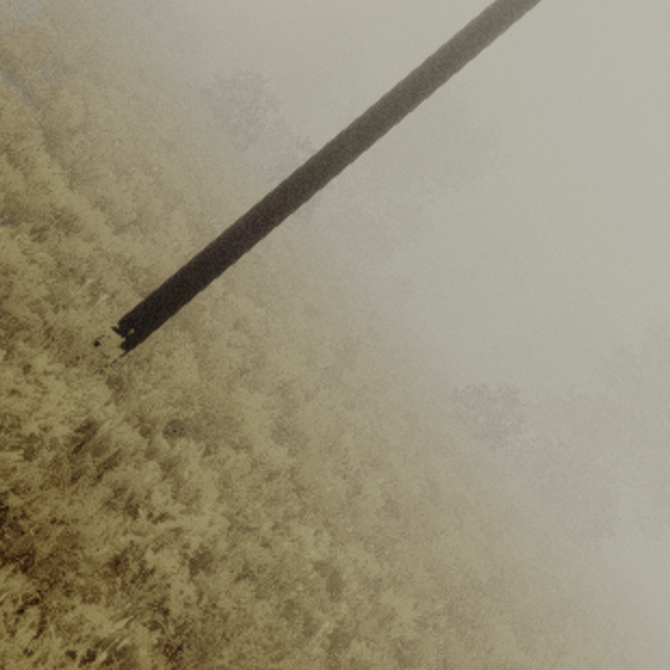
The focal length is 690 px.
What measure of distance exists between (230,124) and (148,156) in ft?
59.6

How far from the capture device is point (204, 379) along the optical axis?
801 centimetres

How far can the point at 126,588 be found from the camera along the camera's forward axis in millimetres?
4972

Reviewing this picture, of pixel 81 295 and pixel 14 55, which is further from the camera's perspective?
pixel 14 55

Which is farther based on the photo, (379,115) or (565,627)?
(565,627)

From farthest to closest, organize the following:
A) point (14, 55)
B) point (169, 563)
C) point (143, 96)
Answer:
point (143, 96), point (14, 55), point (169, 563)

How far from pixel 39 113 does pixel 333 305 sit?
41.9 feet

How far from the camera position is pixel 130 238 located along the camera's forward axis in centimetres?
947

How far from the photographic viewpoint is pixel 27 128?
8.13 metres

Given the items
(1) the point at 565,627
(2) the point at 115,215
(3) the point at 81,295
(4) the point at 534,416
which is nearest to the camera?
(3) the point at 81,295

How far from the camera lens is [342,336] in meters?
18.7

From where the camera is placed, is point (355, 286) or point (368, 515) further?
point (355, 286)

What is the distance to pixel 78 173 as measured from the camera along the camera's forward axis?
30.3 ft

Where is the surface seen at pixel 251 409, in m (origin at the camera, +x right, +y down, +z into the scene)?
(-0.93, 0.79, 7.81)

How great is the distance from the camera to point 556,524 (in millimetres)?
29774

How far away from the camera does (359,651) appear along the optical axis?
6537 millimetres

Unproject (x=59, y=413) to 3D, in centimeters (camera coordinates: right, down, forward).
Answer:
(-187, 51, 474)

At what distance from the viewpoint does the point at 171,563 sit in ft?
16.2

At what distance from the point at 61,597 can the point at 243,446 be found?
13.0 ft
